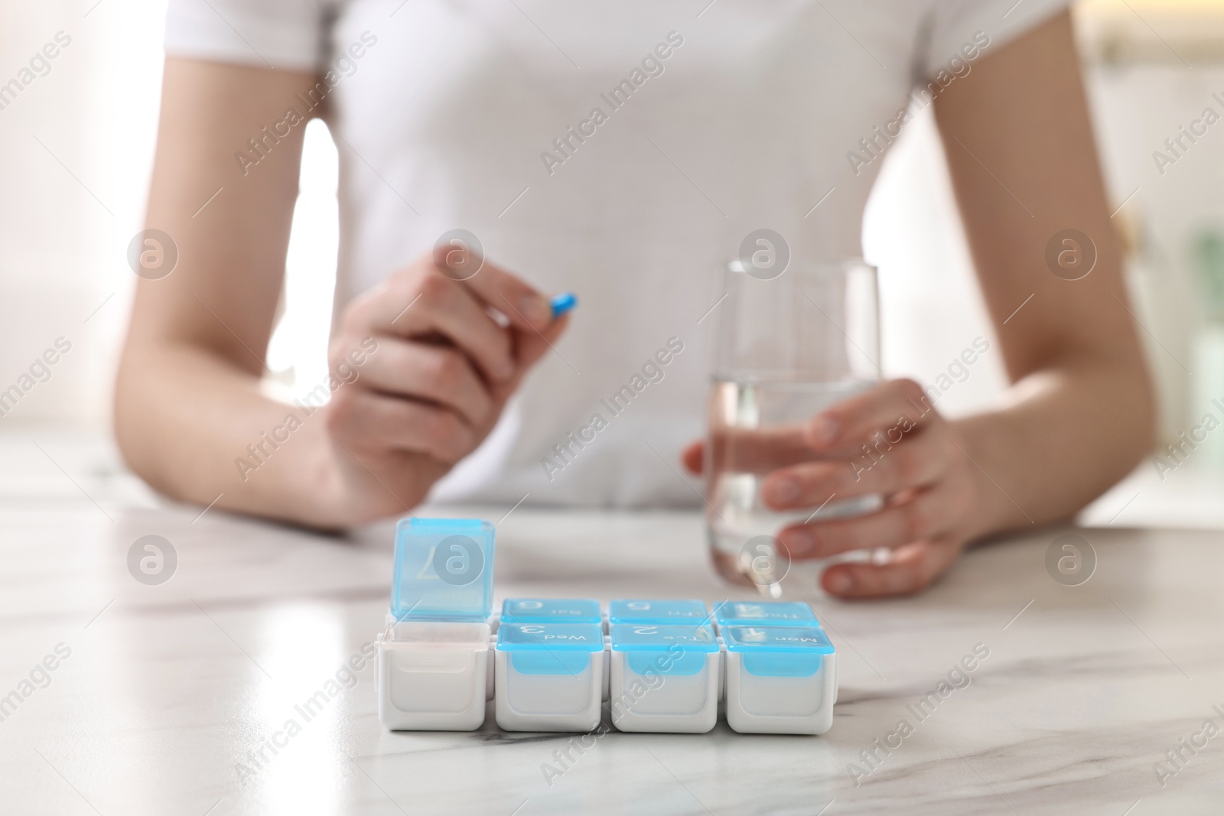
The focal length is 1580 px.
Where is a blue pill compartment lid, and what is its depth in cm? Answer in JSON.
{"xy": [779, 648], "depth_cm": 44.0}
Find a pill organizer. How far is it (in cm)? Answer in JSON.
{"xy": [585, 651], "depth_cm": 43.5}
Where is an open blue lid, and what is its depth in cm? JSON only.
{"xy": [444, 570], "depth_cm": 45.6}
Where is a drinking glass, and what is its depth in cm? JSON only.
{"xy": [777, 399], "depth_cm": 60.1}
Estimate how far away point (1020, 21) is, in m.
0.848
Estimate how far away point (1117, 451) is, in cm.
81.8
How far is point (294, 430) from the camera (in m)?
0.763
